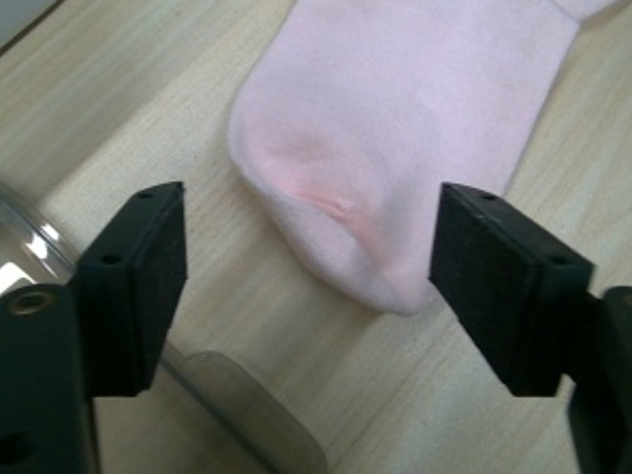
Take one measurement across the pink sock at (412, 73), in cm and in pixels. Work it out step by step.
Actual size ≈ 8.2 cm
Edge pixels: (299, 0), (523, 145)
Size in the image = √((523 - 299)² + (145 - 0)²) = 267 px
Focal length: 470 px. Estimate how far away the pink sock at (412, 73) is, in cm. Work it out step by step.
Distance from the camera = focal length · actual size / size in the image = 470 · 8.2 / 267 = 14.4 cm
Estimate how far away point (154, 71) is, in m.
0.139
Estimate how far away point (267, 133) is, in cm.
13.6
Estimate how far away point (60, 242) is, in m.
0.126
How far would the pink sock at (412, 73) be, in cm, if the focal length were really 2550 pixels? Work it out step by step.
Distance from the camera = focal length · actual size / size in the image = 2550 · 8.2 / 267 = 78.3 cm
